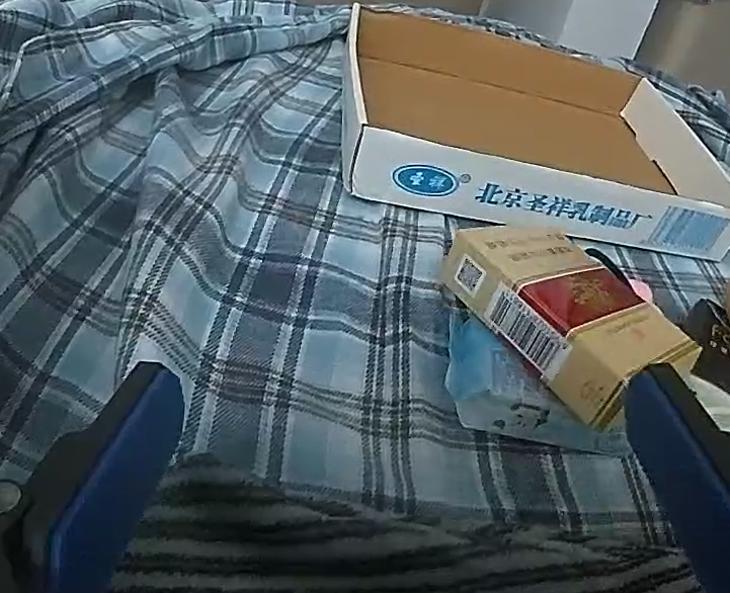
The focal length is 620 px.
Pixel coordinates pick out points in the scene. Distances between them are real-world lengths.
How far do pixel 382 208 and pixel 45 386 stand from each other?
18.0 cm

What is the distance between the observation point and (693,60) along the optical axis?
4.622 ft

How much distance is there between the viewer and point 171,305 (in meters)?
0.215

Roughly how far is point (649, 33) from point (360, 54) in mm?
1388

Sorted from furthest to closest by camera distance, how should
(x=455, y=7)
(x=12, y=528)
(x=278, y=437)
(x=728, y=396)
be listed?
(x=455, y=7) → (x=728, y=396) → (x=278, y=437) → (x=12, y=528)

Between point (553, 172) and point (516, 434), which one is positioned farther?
point (553, 172)

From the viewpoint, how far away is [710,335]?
254 millimetres

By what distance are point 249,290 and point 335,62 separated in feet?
0.785

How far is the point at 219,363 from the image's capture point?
0.219m

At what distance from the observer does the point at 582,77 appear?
44.2cm

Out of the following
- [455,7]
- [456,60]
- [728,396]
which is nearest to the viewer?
[728,396]

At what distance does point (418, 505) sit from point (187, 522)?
3.12 inches

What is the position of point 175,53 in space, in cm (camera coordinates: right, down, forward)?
(-11.3, -13.8, 33.1)

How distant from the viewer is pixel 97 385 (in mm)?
201

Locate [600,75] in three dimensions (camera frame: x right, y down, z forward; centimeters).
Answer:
(18.6, -17.0, 44.2)

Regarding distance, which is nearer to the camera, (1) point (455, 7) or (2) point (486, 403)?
(2) point (486, 403)

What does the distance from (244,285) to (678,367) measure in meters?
0.170

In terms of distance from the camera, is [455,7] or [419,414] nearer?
[419,414]

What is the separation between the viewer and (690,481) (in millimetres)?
85

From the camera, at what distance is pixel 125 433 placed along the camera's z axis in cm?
9.2

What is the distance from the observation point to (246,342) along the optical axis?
22.9cm

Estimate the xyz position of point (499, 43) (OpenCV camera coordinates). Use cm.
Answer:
(9.9, -18.5, 42.3)

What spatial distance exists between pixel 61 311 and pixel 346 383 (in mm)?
111
